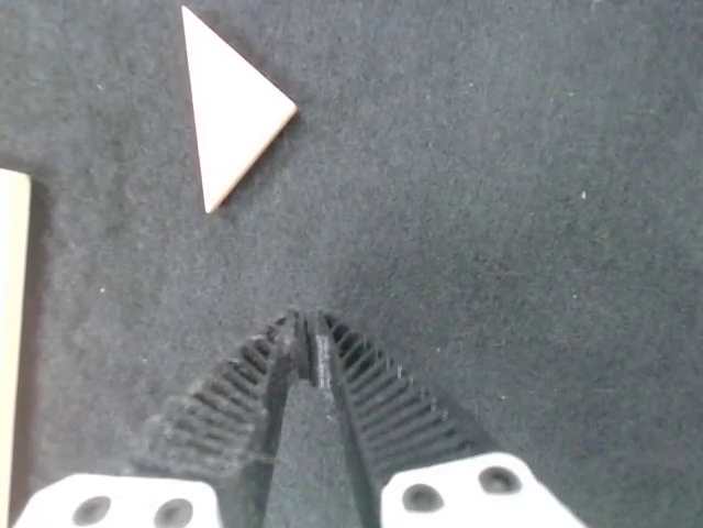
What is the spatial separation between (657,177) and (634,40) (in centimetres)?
3.6

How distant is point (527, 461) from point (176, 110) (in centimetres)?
13.8

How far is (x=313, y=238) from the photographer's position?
0.13m

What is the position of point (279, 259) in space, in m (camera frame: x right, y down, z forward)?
(-0.018, 0.001, 0.135)

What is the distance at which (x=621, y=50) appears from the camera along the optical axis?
12.9cm

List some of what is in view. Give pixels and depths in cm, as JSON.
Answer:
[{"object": "pale wooden triangle", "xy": [231, 110], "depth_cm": 12.1}]

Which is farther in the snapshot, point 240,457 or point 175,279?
point 175,279

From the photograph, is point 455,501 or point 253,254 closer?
point 455,501

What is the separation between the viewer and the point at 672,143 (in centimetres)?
13.4

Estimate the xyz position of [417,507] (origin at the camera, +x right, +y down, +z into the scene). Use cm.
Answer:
(1.1, 3.7, 7.4)

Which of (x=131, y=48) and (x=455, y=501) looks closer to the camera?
(x=455, y=501)

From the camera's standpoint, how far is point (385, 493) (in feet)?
0.24

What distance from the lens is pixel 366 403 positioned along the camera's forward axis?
94mm

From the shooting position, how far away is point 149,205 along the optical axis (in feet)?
0.43

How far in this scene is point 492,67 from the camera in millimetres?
129

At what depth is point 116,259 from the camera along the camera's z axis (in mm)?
133
